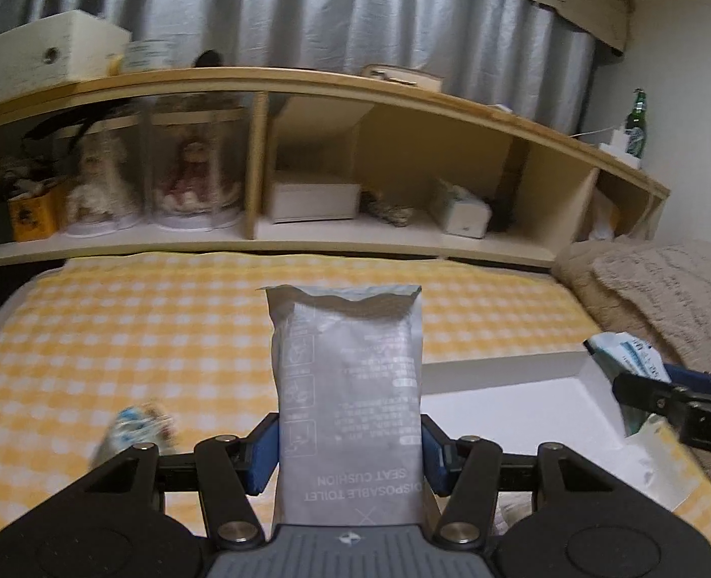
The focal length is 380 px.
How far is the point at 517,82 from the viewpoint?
86.1cm

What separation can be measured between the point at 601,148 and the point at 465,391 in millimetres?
762

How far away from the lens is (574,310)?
0.67 metres

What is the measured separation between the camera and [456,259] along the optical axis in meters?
0.74

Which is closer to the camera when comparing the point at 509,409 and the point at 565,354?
the point at 509,409

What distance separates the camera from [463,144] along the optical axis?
0.87 m

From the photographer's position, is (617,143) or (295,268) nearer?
(295,268)

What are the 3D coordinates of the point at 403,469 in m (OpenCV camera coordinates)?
(0.016, 0.057, 0.110)

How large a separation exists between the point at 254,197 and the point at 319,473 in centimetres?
54.2

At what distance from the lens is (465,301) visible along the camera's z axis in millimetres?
614

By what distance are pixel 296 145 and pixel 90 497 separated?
75.8cm

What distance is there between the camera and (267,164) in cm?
66.7

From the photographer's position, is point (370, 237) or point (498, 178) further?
point (498, 178)

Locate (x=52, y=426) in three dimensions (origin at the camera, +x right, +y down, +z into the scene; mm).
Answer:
(-310, 128, 271)

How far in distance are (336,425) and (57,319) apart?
0.49 meters

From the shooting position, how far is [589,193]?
2.369ft

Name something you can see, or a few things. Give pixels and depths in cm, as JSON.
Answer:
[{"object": "shelf", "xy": [299, 82], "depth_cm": 50.2}, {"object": "tall grey plastic pouch", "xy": [347, 400], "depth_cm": 12.0}, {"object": "bed sheet", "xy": [147, 330], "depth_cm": 42.1}, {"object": "smooth white cardboard box", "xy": [511, 410], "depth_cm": 42.2}, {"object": "fuzzy beige blanket", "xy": [662, 289], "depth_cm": 51.4}]

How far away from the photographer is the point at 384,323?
0.14 meters
